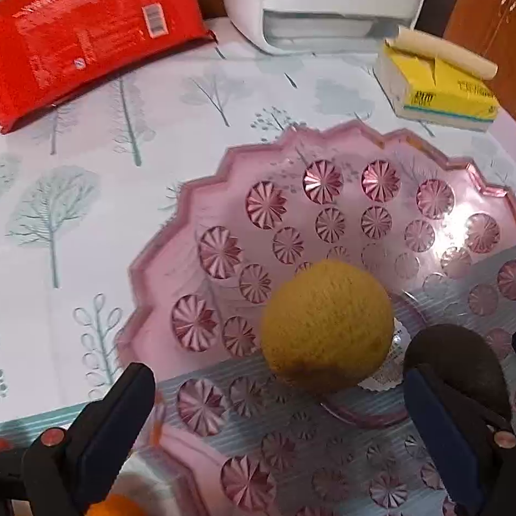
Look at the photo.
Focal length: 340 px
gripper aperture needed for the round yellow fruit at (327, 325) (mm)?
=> It's about 66 mm across.
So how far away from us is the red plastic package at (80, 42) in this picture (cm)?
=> Close to 25.6 cm.
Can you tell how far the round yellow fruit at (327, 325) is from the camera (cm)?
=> That's 14.4 cm.
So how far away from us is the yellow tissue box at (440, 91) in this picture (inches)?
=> About 11.4 in.
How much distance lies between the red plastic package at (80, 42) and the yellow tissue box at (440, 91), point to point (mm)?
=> Approximately 394 mm.
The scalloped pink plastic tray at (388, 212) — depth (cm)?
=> Depth: 22.7 cm.
